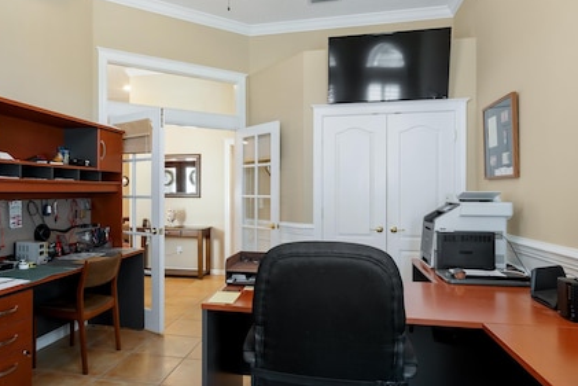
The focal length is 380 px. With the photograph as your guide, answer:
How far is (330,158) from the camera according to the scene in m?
4.00

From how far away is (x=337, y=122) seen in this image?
13.1 feet

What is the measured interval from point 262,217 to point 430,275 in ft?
6.91

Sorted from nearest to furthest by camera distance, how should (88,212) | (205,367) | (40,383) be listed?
(205,367)
(40,383)
(88,212)

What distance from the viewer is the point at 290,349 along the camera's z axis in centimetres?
143

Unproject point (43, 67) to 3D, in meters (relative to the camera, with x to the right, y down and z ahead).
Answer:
(-2.05, -1.04, 3.01)

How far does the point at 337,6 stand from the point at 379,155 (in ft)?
5.53

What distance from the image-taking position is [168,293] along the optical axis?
195 inches

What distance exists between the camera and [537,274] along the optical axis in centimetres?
210

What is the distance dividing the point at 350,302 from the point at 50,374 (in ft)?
8.36

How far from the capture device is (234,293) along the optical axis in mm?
2045

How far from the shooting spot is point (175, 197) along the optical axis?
6.01m

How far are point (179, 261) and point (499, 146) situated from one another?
4.48 meters

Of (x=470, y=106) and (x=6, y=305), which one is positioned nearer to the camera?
(x=6, y=305)

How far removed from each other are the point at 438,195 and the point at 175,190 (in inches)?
153

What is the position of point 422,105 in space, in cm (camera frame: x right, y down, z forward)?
(127, -85, 391)

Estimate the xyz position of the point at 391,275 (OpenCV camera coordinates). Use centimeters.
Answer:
(35, 28, 137)

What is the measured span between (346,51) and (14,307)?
140 inches

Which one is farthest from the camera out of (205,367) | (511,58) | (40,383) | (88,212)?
(88,212)

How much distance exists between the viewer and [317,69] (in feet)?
13.4

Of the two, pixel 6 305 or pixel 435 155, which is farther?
pixel 435 155

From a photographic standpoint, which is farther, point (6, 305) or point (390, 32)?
point (390, 32)

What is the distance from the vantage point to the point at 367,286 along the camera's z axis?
136 cm
